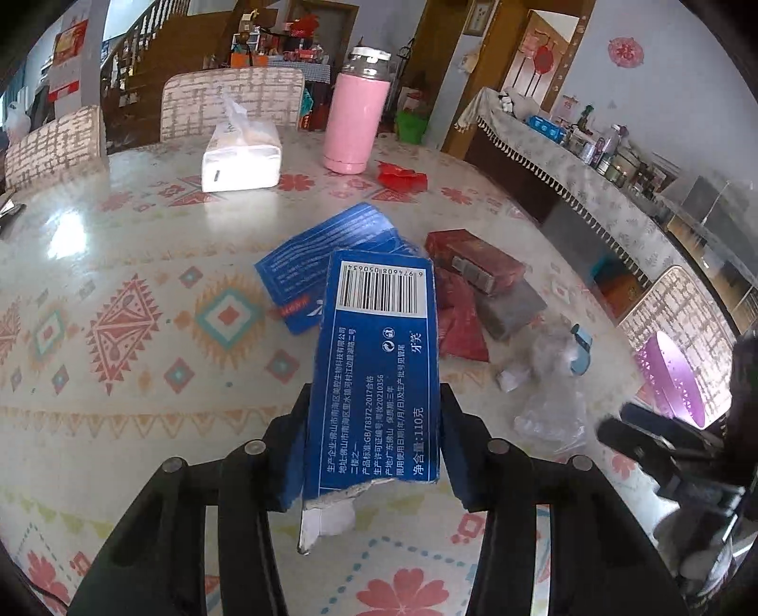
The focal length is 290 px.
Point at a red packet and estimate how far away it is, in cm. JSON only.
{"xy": [460, 326], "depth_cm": 19.9}
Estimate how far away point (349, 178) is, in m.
0.370
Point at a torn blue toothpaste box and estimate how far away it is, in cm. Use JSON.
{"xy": [379, 369], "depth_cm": 10.4}
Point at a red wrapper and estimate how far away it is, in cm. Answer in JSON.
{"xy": [400, 177], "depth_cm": 37.3}
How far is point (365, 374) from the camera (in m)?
0.103
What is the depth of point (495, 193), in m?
0.496
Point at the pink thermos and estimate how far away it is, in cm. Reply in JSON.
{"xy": [357, 113], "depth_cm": 30.5}
